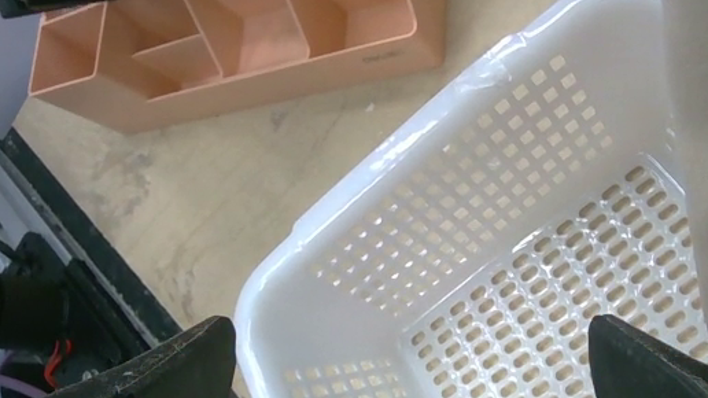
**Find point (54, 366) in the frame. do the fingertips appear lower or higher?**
higher

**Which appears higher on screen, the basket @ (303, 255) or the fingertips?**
the basket @ (303, 255)

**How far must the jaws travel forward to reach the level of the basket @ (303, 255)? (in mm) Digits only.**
109

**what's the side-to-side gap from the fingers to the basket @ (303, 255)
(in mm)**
left: 55

